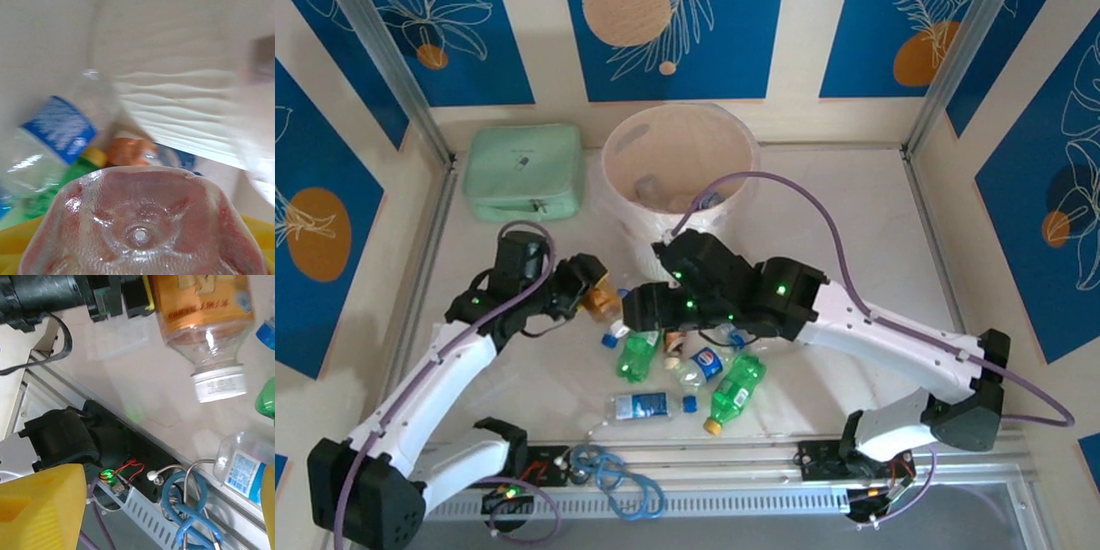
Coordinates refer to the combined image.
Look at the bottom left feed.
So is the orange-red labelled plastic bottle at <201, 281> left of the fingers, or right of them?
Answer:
right
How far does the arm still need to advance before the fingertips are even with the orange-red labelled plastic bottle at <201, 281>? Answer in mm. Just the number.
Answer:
102
